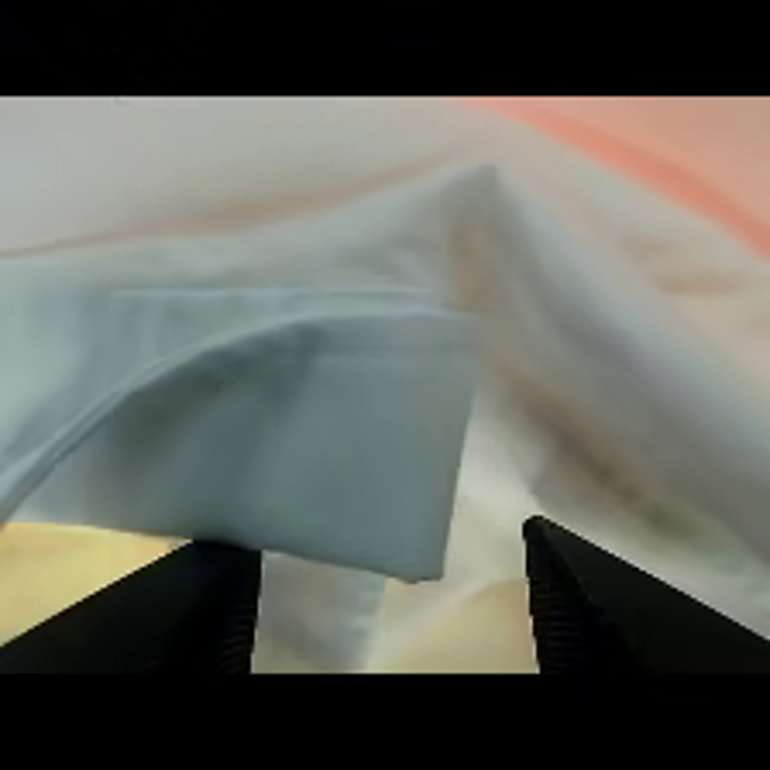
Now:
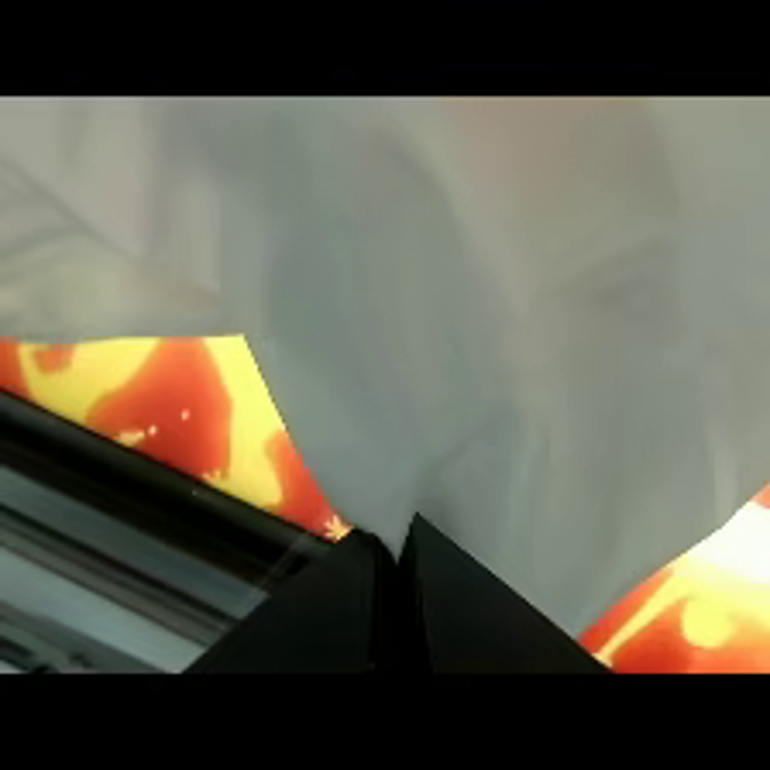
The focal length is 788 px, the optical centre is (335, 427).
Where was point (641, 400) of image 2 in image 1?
out of view
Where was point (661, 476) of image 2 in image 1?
out of view
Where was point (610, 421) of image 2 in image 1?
out of view
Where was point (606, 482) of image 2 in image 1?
out of view
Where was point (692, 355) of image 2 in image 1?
out of view
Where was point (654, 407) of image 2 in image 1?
out of view
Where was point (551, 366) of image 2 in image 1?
out of view
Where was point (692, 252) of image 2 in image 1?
out of view
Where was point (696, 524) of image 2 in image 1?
out of view
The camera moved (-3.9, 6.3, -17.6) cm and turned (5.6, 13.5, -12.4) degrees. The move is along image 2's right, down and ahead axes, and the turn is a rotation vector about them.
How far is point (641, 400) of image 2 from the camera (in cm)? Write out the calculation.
Match in image 1: out of view, so can't triangulate
Depth by eye: about 33.6 cm
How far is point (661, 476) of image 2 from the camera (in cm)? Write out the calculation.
Match in image 1: out of view, so can't triangulate
Depth by eye: about 34.7 cm
